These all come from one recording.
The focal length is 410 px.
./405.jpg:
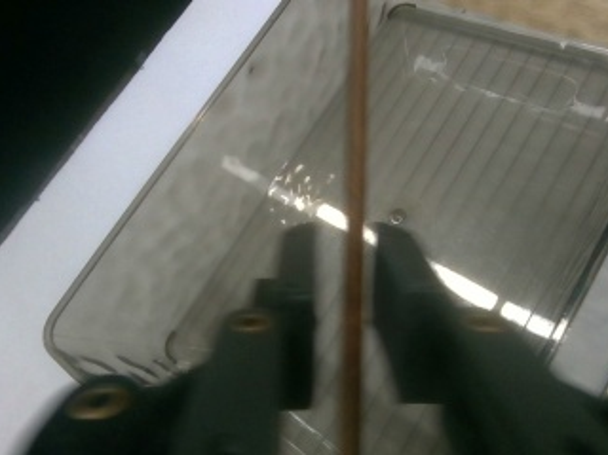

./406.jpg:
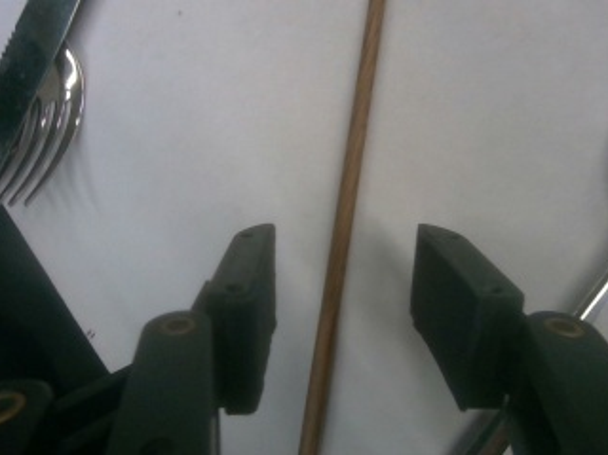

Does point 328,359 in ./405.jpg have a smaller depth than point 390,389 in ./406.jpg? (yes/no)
no
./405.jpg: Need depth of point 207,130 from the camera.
183 mm
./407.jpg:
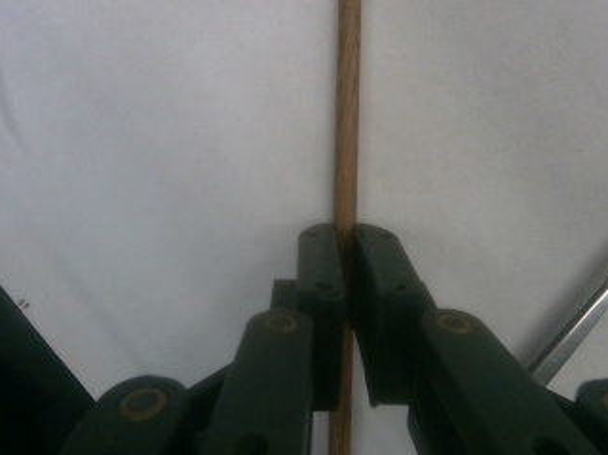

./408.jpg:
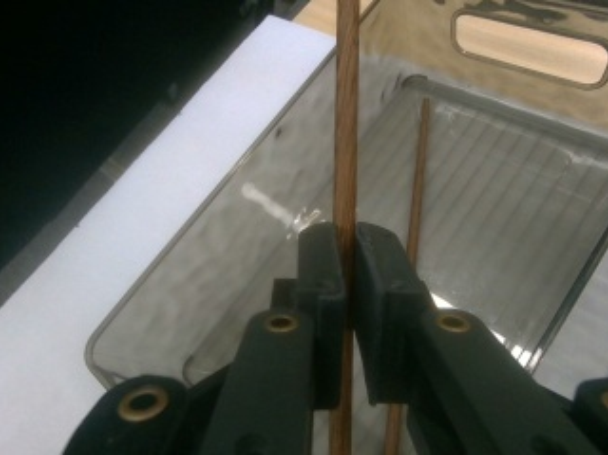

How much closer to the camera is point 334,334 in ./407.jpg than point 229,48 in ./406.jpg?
68 mm
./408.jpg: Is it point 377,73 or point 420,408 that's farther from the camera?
point 377,73
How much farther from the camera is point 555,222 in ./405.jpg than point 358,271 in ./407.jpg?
102 mm
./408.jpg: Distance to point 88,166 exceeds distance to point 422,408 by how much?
1144 mm
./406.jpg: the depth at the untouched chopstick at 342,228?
130 mm
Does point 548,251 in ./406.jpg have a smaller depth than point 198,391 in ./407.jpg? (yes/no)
no
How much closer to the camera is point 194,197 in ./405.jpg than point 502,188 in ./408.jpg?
39 mm
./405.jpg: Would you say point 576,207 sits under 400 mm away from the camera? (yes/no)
yes
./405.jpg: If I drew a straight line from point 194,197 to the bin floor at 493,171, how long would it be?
147 mm
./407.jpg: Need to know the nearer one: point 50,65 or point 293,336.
point 293,336
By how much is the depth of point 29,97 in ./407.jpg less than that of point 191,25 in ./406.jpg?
34 mm
